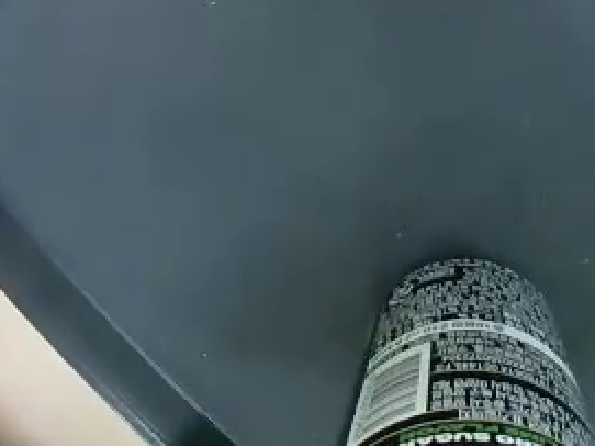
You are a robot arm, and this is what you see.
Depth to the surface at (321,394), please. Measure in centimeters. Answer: 22.9 centimeters from the camera.
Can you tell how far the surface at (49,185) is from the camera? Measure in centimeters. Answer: The camera is 22.9 centimeters from the surface at (49,185).
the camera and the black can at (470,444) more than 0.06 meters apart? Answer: yes
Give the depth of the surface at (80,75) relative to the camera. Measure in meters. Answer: It's roughly 0.219 meters from the lens.
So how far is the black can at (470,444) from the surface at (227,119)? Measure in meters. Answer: Straight line: 0.124 meters.
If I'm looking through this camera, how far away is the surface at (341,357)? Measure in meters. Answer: It's roughly 0.225 meters from the lens.
